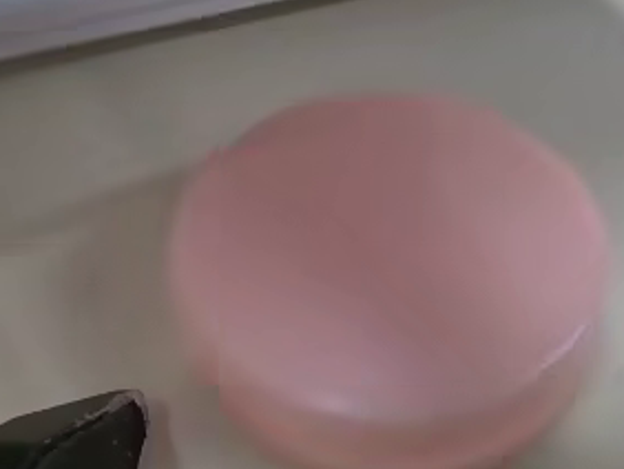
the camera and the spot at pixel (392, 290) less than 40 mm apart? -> no
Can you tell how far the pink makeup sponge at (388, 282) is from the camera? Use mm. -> about 96 mm
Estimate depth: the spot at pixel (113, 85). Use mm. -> about 150 mm
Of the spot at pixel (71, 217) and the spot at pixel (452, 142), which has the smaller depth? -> the spot at pixel (452, 142)
